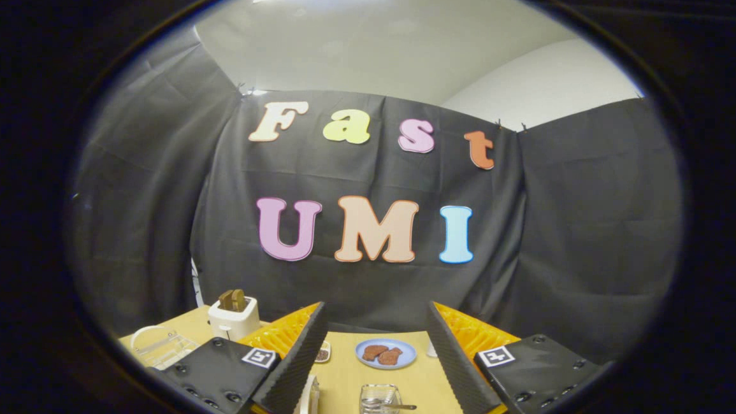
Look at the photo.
Range to point (x=341, y=144) (millimeters)? A rough figure will do.
946
does point (x=527, y=111) sit further than 610 millimeters away from the lens
(Y/N)
Y
what is distance of point (x=403, y=157) to the camera
[millimeters] A rough figure will do.
966
